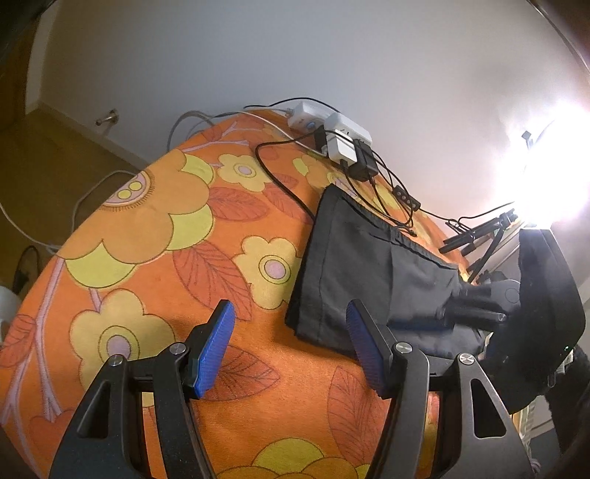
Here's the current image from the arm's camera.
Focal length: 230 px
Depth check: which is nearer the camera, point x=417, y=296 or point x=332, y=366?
The nearer one is point x=332, y=366.

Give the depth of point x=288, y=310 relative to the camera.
Approximately 15.4 cm.

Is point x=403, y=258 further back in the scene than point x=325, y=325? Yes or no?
Yes.

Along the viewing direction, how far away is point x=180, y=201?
Approximately 16.8 cm.

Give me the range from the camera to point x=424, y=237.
Its depth is about 38.6 cm.

